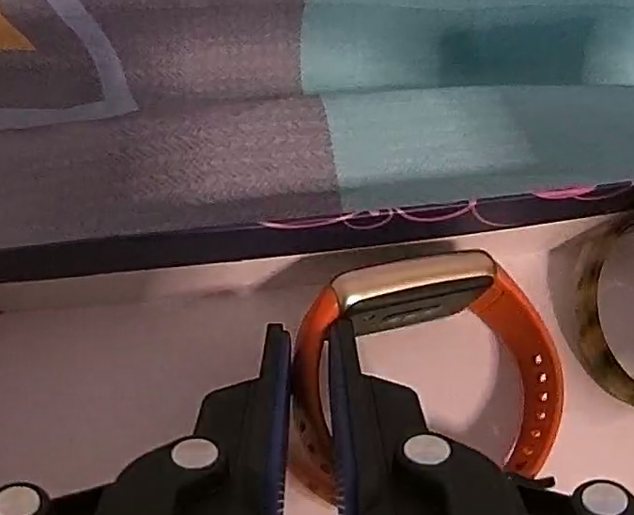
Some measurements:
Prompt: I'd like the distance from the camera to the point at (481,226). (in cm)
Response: 14.3

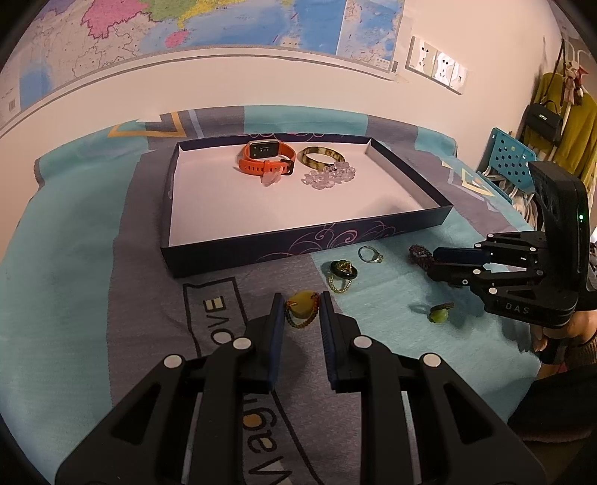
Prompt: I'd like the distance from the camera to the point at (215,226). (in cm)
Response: 19.0

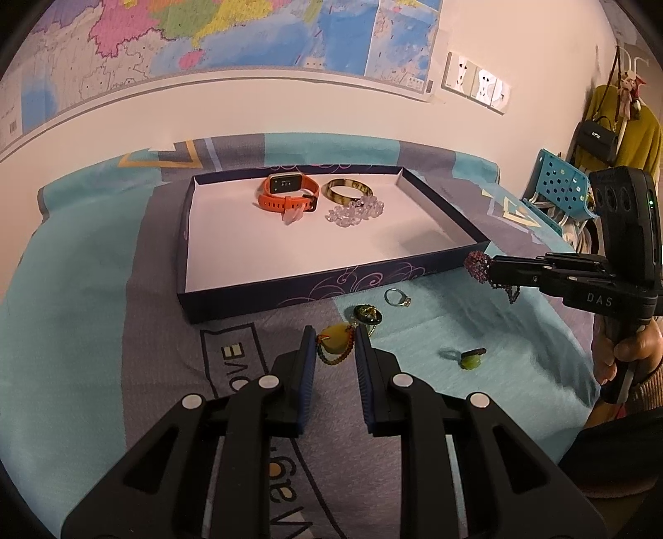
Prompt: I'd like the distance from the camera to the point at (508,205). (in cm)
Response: 43.4

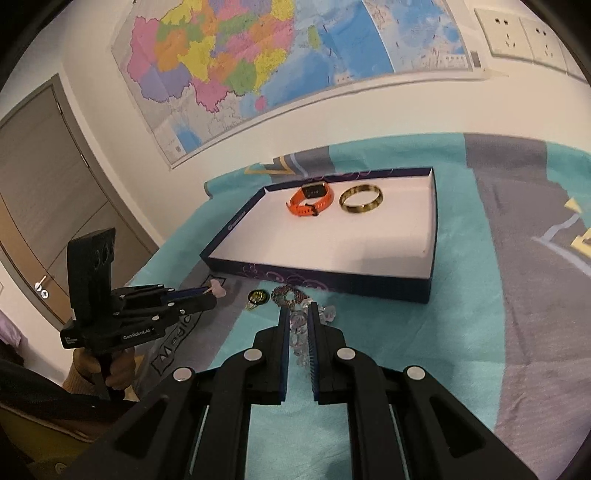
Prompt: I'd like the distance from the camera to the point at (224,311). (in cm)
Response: 25.5

